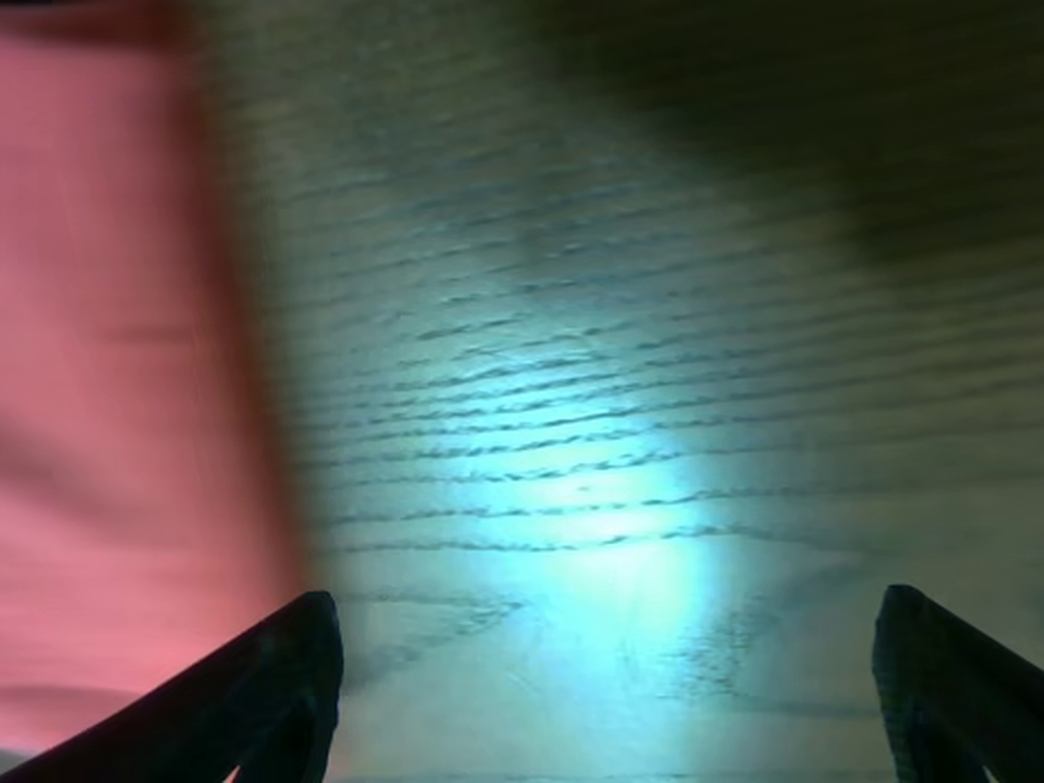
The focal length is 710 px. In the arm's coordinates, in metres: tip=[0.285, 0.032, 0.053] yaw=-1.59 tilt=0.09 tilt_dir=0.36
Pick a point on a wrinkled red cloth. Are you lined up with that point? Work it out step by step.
Wrinkled red cloth: at (103, 540)
Where the gripper would land: (614, 443)
Gap right in the picture: about -0.127 m
Gap up in the picture: about -0.031 m
Picture right, in the arm's axes = (cos(yaw), sin(yaw)) = (cos(-1.59), sin(-1.59)) = (-0.019, -1.000)
Picture up, in the arm's axes = (-sin(yaw), cos(yaw)) = (1.000, -0.019)
Move = gap right * picture right + gap up * picture up = -0.127 * (-0.019, -1.000) + (-0.031) * (1.000, -0.019) = (-0.029, 0.128) m
Target = tip + move = (0.285, 0.032) + (-0.029, 0.128) = (0.256, 0.160) m
Length of the move = sqrt((-0.029)^2 + 0.128^2) = 0.131 m
Lined up (within 0.02 m)? 0.131 >= 0.02, so no
